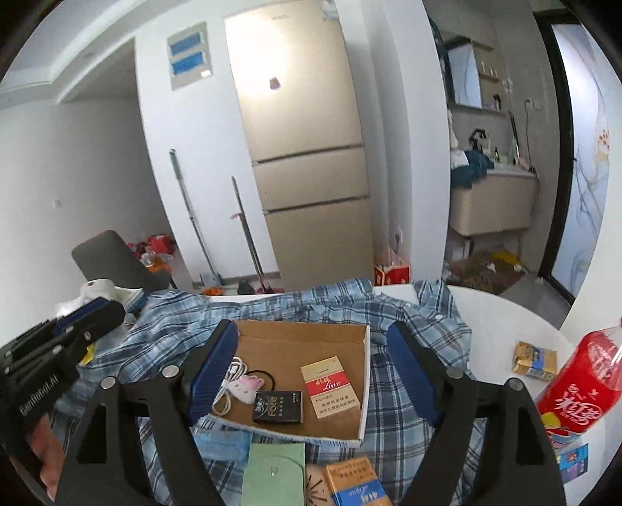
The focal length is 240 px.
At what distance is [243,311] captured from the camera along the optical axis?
46.4 cm

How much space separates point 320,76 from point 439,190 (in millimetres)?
843

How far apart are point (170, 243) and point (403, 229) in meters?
2.840

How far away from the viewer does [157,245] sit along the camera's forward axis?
2580 millimetres

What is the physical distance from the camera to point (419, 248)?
4.347 feet

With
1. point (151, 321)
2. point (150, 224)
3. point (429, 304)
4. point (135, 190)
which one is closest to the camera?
point (429, 304)

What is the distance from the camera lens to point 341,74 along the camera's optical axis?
80.6cm

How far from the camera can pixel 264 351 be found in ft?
1.244

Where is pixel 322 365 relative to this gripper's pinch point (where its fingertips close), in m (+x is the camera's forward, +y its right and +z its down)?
(0.186, 0.017, 0.113)

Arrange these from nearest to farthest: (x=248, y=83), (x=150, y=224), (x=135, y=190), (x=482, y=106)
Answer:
(x=248, y=83), (x=482, y=106), (x=135, y=190), (x=150, y=224)

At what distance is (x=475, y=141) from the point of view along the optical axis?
1279mm

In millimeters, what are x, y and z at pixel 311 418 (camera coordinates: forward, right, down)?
(262, 1, 207)

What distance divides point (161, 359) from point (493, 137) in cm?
225.2

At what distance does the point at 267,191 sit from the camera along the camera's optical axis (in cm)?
109.1

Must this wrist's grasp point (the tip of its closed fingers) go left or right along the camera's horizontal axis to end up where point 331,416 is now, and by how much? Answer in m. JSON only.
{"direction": "right", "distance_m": 0.024}

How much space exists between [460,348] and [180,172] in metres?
1.855

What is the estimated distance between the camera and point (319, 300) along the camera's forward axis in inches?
18.03

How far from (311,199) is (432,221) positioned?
0.710m

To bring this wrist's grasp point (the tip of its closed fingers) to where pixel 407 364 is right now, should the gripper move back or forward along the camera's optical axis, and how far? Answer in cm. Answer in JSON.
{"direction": "back", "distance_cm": 4.7}

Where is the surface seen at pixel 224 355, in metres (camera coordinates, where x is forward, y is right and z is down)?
(0.090, -0.036, 0.040)

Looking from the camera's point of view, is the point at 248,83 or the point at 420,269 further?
the point at 420,269

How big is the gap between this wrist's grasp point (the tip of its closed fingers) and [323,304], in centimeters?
32.5

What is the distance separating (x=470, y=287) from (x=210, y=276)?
2.068 metres

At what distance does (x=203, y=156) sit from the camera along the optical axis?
1447 mm

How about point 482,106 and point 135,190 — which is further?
point 135,190

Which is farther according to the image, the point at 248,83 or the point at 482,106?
the point at 482,106

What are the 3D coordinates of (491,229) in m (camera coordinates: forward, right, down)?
(1.227, 1.190, -0.196)
